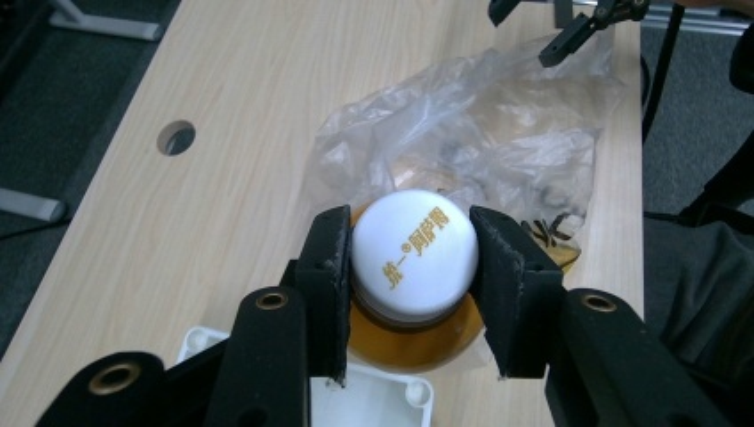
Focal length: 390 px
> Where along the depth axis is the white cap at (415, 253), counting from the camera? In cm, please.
approx. 9 centimeters
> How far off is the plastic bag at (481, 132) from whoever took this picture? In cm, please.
approx. 41 centimeters
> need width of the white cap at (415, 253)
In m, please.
approx. 0.03 meters
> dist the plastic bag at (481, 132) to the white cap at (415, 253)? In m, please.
approx. 0.35 meters
